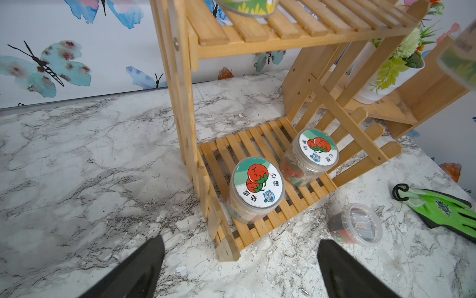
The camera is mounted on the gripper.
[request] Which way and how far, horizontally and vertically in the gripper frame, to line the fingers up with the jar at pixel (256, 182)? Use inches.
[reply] right by 1.0 inches, down by 2.5 inches
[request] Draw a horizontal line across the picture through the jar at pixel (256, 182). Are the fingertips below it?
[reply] yes
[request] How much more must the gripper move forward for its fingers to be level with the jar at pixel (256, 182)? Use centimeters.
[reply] around 14.0 centimeters
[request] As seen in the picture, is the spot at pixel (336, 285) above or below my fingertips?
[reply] below
